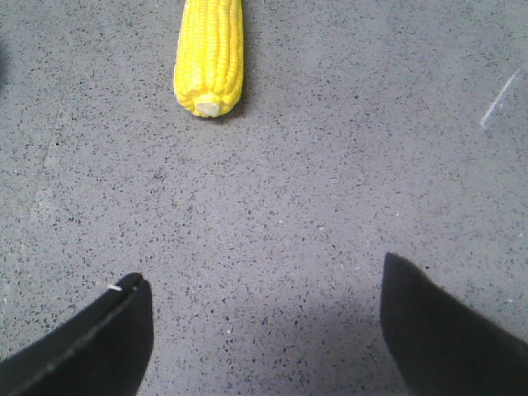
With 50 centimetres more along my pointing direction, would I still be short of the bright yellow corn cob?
Nope

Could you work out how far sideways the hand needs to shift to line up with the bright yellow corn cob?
Left: 4.2 centimetres

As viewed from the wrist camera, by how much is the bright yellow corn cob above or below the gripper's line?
Up: 5.6 centimetres

